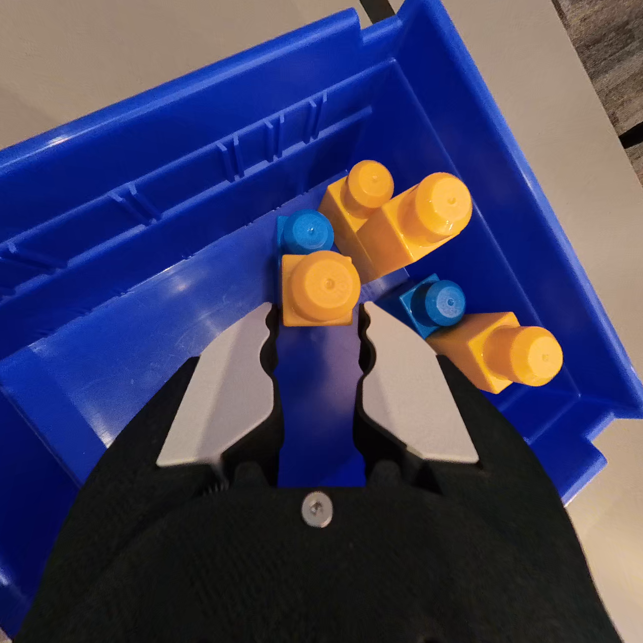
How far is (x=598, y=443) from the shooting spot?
0.821 ft

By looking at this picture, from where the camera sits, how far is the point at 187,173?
11.6cm

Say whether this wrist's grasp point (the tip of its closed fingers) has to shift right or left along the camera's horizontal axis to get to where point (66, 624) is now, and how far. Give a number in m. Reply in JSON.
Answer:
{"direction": "left", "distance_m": 0.035}

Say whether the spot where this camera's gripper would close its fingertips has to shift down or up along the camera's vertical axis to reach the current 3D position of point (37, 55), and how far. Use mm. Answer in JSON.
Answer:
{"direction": "up", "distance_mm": 158}

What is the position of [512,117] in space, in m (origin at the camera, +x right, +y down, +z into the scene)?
(0.167, -0.180, 0.237)

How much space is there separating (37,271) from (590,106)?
1.441 feet

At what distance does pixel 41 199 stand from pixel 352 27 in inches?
5.02

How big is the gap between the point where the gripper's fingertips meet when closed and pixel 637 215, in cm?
34.6

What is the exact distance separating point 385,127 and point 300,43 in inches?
2.93

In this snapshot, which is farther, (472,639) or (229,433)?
(229,433)

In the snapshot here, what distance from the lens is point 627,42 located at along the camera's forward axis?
49.24 inches

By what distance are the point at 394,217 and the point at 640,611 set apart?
44.6cm

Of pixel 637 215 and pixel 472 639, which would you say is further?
pixel 637 215

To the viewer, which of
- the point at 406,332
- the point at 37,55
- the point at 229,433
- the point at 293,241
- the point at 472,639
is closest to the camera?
the point at 472,639

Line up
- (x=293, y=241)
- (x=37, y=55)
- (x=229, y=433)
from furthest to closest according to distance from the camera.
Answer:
(x=37, y=55)
(x=293, y=241)
(x=229, y=433)

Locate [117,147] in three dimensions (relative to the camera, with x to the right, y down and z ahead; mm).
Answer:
(-68, -58, 91)

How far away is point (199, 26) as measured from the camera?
0.611ft

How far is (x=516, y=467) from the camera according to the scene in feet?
0.20

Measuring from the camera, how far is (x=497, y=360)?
0.13 metres

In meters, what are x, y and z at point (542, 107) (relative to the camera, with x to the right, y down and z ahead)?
(0.199, -0.193, 0.243)

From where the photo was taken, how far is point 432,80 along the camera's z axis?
4.77 inches

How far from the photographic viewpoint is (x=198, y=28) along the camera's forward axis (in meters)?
0.19

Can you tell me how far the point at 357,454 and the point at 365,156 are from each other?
210 mm

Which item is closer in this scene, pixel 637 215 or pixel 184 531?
pixel 184 531

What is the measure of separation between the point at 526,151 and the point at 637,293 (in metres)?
0.18

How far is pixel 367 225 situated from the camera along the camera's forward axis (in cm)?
14.8

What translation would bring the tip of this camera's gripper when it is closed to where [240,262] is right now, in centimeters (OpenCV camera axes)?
(-5.5, -3.4, 4.1)
